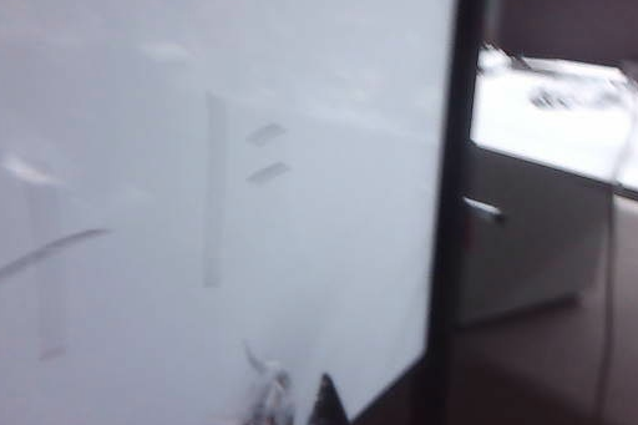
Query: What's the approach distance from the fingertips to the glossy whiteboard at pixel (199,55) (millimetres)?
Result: 243 millimeters
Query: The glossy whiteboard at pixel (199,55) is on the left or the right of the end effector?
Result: left
